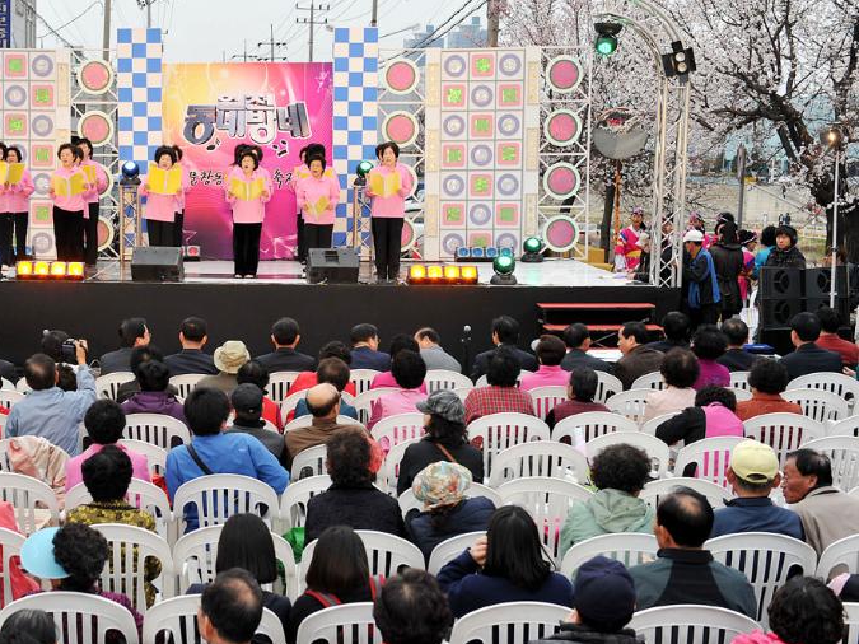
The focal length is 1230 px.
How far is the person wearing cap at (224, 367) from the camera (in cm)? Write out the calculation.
Opposite edges: (239, 340), (215, 388)
Actual span: about 29.4 cm
Span in the image = sqrt((239 - 215)^2 + (388 - 340)^2) = 54 px
Distance from the camera = focal length * actual span / span in the image = 1230 * 29.4 / 54 = 669.7 cm
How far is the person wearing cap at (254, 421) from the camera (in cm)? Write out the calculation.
Opposite edges: (246, 383), (285, 466)
Actual span: about 41.8 cm
Span in the image = sqrt((285 - 246)^2 + (466 - 383)^2) = 92 px
Distance from the camera = focal length * actual span / span in the image = 1230 * 41.8 / 92 = 558.8 cm
